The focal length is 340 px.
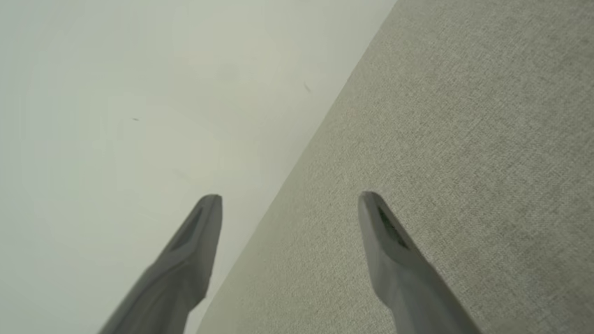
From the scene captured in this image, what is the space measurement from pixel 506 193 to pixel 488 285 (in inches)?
1.76

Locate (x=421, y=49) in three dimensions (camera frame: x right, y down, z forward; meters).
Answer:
(0.101, -0.093, 0.277)

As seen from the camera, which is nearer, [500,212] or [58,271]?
[500,212]

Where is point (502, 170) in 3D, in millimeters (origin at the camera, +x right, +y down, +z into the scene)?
(103, 2, 167)

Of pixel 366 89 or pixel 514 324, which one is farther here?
pixel 366 89

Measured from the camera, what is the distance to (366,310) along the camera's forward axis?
21.4cm

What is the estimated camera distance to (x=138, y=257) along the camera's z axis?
798 mm

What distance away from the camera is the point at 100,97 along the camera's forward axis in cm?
60.1

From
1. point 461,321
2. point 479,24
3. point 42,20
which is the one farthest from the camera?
point 42,20

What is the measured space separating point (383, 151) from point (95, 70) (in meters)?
0.524

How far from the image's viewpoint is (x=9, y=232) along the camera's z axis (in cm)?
74.6

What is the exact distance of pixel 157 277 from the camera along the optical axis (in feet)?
0.253

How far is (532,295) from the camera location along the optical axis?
0.134 meters

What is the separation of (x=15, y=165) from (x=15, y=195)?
7.7 cm

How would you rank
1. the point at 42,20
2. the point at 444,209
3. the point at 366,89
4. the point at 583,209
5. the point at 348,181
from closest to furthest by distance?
the point at 583,209
the point at 444,209
the point at 348,181
the point at 366,89
the point at 42,20

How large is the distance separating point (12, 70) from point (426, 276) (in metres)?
0.724

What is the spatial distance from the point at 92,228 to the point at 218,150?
358mm

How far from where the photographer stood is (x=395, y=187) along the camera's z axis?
0.235 m

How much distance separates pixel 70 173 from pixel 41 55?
0.745 feet

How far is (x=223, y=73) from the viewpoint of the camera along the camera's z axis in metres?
0.583

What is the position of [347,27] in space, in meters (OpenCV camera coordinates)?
(0.082, -0.217, 0.550)

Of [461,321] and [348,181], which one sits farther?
[348,181]

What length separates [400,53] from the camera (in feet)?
1.026
